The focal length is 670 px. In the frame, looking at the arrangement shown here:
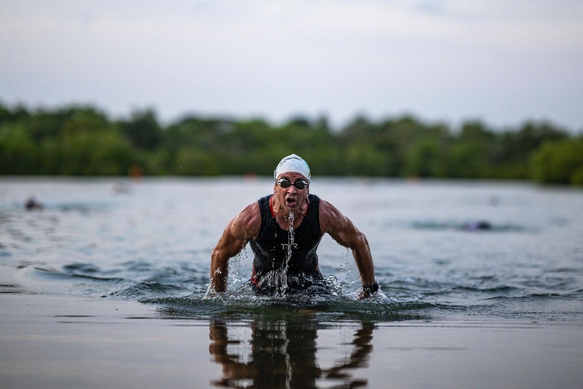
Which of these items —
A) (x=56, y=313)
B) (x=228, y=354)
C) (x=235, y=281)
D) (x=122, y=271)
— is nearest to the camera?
(x=228, y=354)

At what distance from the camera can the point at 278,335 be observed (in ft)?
18.7

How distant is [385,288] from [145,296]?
11.1 feet

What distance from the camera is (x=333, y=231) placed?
7.27 metres

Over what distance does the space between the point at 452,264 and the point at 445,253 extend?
1.64 m

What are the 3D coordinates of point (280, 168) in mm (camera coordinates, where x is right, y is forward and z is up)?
(-113, 6984, 270)

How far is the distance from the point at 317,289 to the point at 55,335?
333cm

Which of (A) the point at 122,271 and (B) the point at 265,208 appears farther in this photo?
(A) the point at 122,271

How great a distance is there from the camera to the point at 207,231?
17578 mm

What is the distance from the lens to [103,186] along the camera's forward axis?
153 feet

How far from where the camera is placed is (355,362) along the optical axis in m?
4.84

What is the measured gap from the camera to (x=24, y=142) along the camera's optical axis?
221 ft

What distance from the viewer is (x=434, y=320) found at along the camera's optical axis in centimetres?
672

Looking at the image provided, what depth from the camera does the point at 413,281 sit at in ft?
33.4

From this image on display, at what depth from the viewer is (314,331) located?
5.89 metres

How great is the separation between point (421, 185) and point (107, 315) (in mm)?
71858

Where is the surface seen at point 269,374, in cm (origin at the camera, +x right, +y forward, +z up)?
(-14, 445, -118)

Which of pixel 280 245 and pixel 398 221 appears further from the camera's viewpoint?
pixel 398 221

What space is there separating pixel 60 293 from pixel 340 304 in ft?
11.0

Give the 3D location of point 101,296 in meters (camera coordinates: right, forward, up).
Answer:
(-2.24, 7.92, -1.20)

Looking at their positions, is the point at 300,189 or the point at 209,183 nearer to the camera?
the point at 300,189

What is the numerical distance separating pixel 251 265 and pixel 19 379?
8.55 m

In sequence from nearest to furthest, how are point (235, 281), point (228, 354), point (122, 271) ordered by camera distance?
point (228, 354)
point (235, 281)
point (122, 271)
